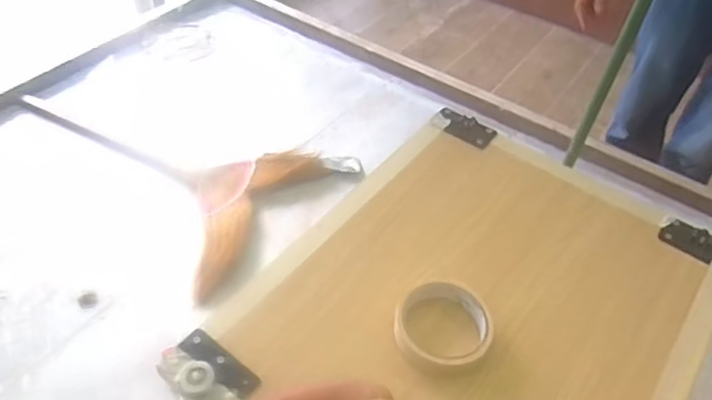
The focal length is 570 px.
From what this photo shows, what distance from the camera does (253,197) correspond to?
3.642ft

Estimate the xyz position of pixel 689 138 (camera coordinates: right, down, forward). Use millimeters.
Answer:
(717, -132, 1226)

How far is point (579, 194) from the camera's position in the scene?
27.81 inches

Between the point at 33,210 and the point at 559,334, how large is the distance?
99.6 cm

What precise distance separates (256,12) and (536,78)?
1.142 m

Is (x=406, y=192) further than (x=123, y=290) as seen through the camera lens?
No

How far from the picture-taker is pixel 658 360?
1.820ft

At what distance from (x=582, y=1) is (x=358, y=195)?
725mm

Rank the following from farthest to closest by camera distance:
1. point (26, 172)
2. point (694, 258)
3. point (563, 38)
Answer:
point (563, 38) > point (26, 172) > point (694, 258)

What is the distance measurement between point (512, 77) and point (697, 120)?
109.9 centimetres

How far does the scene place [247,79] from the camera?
1.502 m

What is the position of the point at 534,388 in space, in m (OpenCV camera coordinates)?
(0.169, 0.178, 0.538)

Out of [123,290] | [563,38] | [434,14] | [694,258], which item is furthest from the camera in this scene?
[434,14]

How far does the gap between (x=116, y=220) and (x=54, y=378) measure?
1.069 ft

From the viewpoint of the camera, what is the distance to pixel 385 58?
4.874 ft

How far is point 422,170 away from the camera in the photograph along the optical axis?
712 mm

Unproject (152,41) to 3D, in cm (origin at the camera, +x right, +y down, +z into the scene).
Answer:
(-54.1, -42.1, 151.7)

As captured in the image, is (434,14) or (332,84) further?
(434,14)

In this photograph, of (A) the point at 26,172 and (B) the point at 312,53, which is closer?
(A) the point at 26,172

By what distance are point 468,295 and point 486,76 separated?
186.2cm

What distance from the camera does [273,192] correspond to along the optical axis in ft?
3.718

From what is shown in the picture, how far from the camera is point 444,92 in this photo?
4.587 feet

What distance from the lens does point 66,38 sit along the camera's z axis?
5.986 feet
